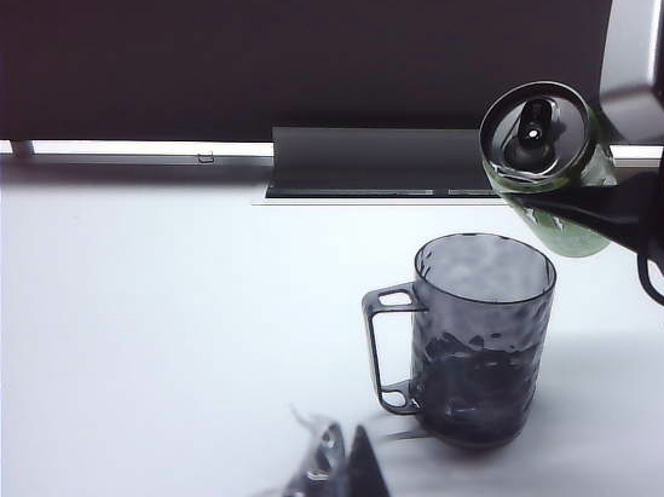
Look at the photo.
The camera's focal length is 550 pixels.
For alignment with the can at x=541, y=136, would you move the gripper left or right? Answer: Right
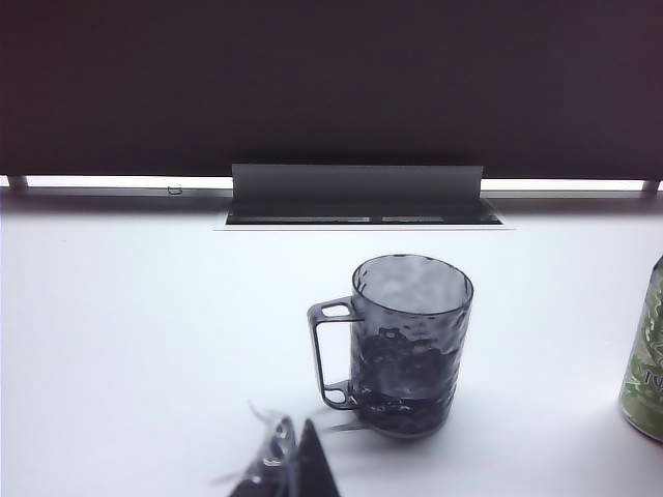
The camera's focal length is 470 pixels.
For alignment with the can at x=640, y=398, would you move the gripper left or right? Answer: Right
